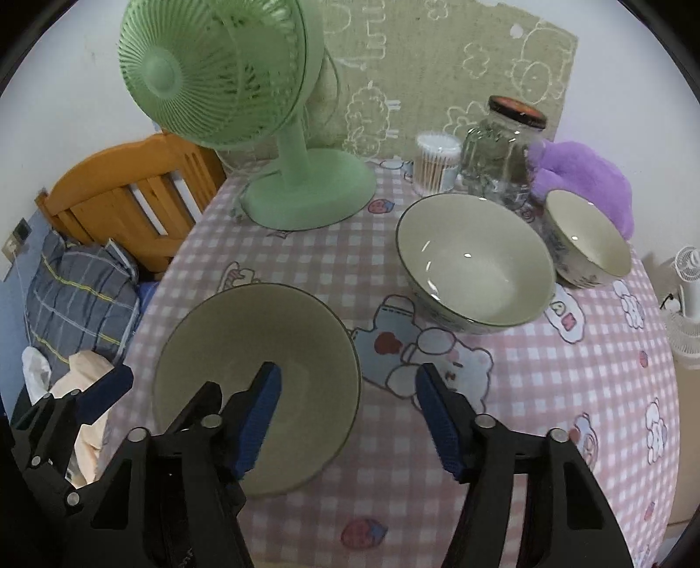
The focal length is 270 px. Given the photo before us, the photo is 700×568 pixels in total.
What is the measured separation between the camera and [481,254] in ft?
0.700

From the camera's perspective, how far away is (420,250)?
0.205 m

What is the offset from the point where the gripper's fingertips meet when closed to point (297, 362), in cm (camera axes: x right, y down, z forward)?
(-3.2, 0.2, 3.0)

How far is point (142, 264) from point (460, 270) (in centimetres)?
89.9

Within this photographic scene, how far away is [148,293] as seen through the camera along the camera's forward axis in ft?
2.060

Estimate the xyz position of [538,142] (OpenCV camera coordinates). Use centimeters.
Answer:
(21.3, -17.6, 20.5)

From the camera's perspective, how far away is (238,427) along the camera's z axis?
72mm

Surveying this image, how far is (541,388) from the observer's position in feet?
0.580

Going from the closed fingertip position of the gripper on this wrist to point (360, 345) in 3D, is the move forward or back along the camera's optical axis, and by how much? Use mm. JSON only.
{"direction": "forward", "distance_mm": 83}

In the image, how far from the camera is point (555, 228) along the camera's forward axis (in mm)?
188

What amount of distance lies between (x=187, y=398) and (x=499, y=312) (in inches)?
9.52

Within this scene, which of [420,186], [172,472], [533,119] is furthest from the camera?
[420,186]

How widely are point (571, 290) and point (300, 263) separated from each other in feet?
0.982

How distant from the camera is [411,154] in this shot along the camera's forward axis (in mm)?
357

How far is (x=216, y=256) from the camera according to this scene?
277mm

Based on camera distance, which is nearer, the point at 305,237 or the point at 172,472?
the point at 172,472

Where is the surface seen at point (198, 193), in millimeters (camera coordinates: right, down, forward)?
(-280, -199, 421)

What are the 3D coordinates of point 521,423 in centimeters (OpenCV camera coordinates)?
(13.7, 9.8, 16.5)

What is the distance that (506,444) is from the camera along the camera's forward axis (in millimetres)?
61

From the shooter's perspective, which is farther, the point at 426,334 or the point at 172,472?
the point at 426,334

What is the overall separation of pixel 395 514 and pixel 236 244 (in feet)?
0.985

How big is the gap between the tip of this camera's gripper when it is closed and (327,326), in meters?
0.031

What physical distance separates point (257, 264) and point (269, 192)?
0.101 meters

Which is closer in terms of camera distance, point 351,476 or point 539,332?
point 351,476

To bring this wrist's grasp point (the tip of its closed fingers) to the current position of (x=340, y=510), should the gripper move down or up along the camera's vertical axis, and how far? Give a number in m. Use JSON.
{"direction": "down", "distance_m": 0.109}

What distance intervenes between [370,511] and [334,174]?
13.60 inches

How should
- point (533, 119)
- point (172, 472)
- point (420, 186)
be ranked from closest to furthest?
1. point (172, 472)
2. point (533, 119)
3. point (420, 186)
